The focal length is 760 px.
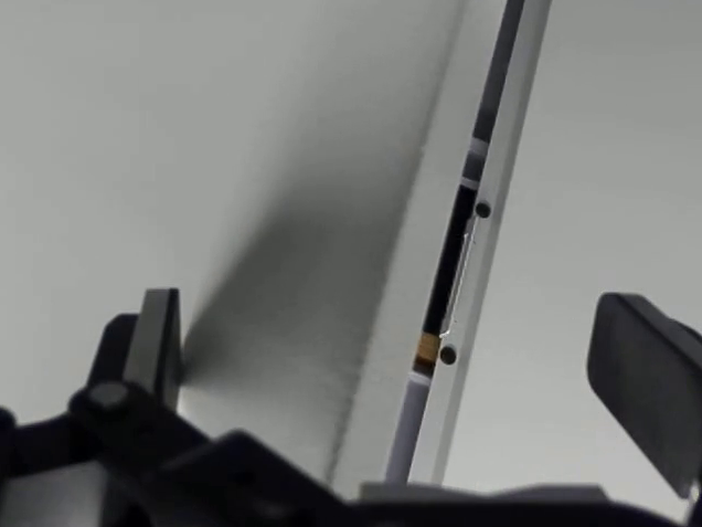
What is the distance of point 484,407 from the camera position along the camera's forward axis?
681 mm

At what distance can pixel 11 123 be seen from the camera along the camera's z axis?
0.547 metres

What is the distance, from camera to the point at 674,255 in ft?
2.580

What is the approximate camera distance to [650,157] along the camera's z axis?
0.817 metres

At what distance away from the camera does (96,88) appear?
575 millimetres

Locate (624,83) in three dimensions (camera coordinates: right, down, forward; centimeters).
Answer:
(28.1, -19.0, 83.7)

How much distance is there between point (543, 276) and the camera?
2.415 feet

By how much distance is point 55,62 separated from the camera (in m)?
0.566

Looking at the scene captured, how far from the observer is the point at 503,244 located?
2.420 ft

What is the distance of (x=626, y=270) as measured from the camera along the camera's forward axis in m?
0.766

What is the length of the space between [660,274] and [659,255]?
1.9 cm

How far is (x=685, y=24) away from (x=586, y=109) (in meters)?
0.183

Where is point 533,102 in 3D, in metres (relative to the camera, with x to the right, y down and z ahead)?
(0.181, -0.164, 0.796)

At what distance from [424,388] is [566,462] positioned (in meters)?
0.134

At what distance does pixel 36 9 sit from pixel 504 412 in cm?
52.1

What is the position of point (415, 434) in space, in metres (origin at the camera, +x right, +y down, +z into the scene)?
(0.051, 0.143, 0.657)
